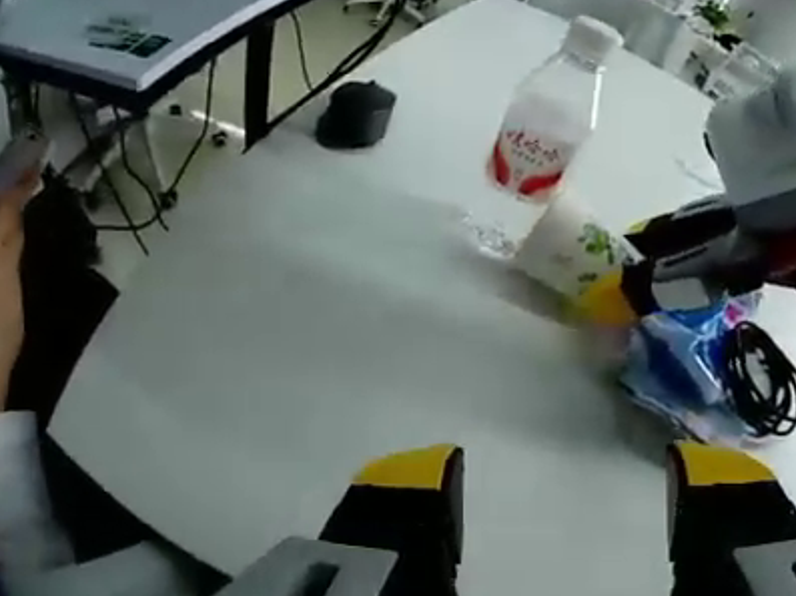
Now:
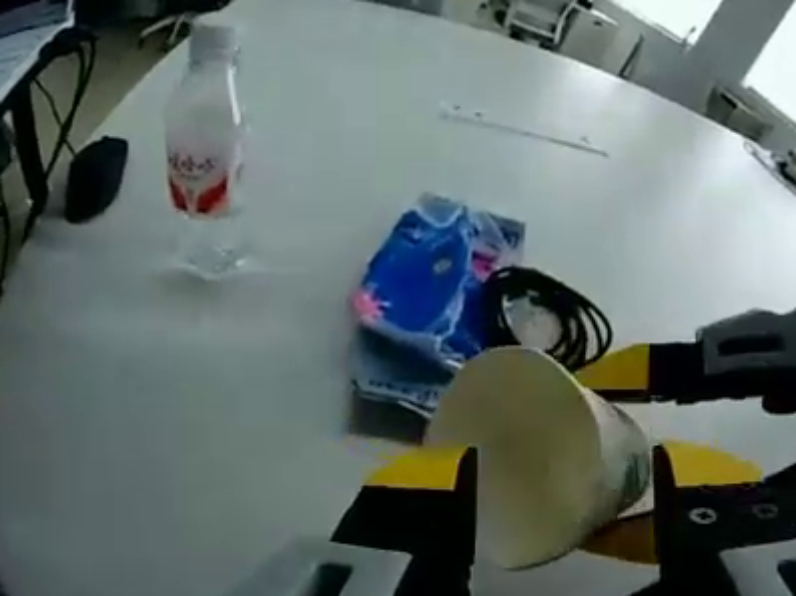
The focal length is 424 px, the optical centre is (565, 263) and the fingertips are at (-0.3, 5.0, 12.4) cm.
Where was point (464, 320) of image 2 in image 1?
[714, 359]
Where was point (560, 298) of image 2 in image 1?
[780, 363]
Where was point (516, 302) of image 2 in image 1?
[750, 356]
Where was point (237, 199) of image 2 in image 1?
[555, 193]
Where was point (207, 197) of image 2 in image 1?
[533, 182]
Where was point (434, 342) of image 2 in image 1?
[702, 374]
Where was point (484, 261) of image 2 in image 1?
[733, 312]
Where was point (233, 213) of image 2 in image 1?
[547, 204]
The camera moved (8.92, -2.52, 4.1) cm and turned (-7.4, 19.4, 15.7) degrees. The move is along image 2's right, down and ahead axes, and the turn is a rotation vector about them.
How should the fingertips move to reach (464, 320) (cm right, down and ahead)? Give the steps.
In image 1: (714, 359)
Lens distortion: too large to triangulate
Depth: about 28.5 cm
Right of the camera: about -7.0 cm
Down from the camera: about 3.9 cm
Offset = (right, down, depth) - fingertips = (-7.0, 3.9, 28.5) - (-0.3, 5.0, 12.4) = (-6.7, -1.1, 16.1) cm
Between the fingers? no
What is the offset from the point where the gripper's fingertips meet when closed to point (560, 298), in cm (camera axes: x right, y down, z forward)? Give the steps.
In image 1: (780, 363)
Lens distortion: too large to triangulate
Depth: about 35.8 cm
Right of the camera = (x - centre x) * depth / focal length = (560 - 565) * 35.8 / 424 = -0.4 cm
Down from the camera = (y - centre y) * depth / focal length = (298 - 263) * 35.8 / 424 = 3.0 cm
Offset = (right, down, depth) - fingertips = (-0.4, 3.0, 35.8) - (-0.3, 5.0, 12.4) = (-0.1, -2.0, 23.4) cm
Between the fingers? no
